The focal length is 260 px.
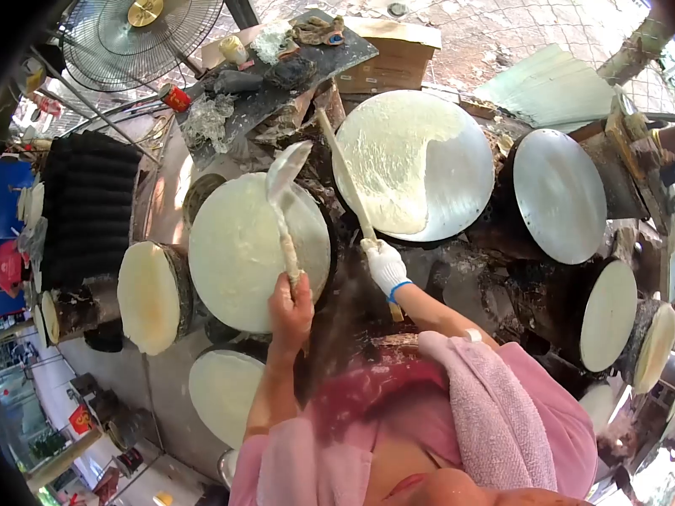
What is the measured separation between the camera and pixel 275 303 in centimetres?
35.4

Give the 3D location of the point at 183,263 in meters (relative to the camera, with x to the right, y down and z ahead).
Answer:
(-0.509, 0.028, 0.748)

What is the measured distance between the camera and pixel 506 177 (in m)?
0.563

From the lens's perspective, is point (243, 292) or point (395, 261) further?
point (243, 292)

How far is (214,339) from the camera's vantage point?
31.53 inches

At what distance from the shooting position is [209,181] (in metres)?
1.054

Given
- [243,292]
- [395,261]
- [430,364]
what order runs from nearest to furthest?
1. [430,364]
2. [395,261]
3. [243,292]

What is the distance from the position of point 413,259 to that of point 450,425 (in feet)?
3.844

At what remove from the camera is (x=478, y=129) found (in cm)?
53.6

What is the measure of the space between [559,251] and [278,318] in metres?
0.682

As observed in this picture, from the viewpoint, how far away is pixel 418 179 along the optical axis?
54.0 centimetres

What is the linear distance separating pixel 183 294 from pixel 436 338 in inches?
28.61

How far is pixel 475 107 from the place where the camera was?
4.050ft

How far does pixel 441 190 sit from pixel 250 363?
62.8 centimetres

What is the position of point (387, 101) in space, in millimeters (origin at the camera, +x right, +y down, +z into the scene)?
(117, -383, 564)

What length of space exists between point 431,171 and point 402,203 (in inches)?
4.17

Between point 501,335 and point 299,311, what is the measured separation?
4.476 feet

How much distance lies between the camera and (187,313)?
0.717m

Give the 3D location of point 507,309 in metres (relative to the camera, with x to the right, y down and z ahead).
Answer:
(1.009, 0.324, 1.282)

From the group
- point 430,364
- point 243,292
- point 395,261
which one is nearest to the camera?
point 430,364

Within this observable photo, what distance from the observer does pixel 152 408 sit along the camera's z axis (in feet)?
5.472

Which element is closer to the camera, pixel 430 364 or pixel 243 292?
pixel 430 364
